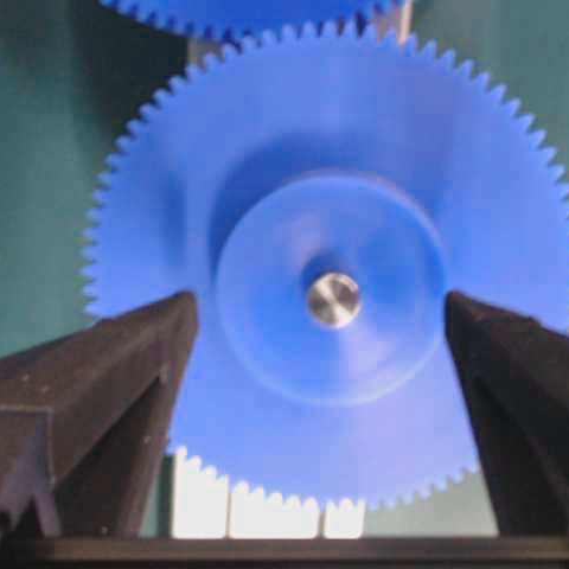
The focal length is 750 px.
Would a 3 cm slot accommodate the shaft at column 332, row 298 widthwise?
yes

